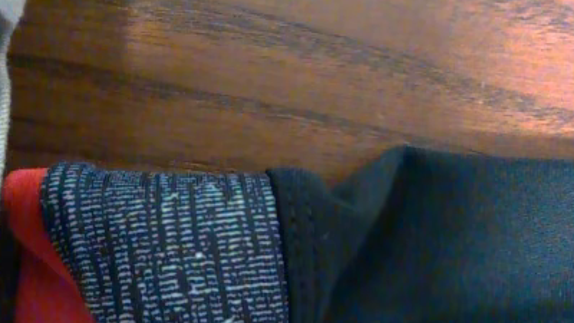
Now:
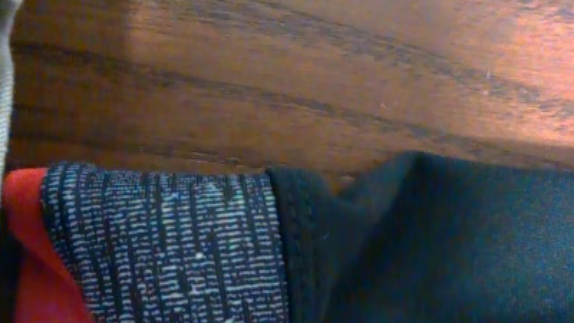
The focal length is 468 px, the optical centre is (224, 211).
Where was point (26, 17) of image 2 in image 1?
[23, 31]
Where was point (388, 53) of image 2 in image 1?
[383, 64]
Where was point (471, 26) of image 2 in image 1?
[466, 36]
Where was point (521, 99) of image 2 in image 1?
[516, 108]
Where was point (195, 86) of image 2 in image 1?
[193, 98]
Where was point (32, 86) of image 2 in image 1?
[30, 99]
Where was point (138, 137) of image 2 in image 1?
[136, 148]
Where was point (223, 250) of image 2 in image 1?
moved
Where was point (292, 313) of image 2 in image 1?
moved
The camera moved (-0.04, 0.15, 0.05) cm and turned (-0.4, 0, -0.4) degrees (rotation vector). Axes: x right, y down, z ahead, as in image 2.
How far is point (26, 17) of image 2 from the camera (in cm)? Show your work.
Same point in image 1: (23, 31)
Lens distortion: small
With the camera's turn undone = (23, 31) rotated by (0.4, 0, 0.4) degrees = (24, 26)
Parallax in y = 26 - 17 = 9 px, too small to triangulate
Estimated depth: about 9.2 cm
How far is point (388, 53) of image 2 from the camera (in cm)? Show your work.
Same point in image 1: (383, 64)
Lens distortion: small
With the camera's turn undone = (383, 64) rotated by (0.4, 0, 0.4) degrees = (384, 62)
Parallax in y = 62 - 53 = 9 px, too small to triangulate
Estimated depth: about 9.2 cm
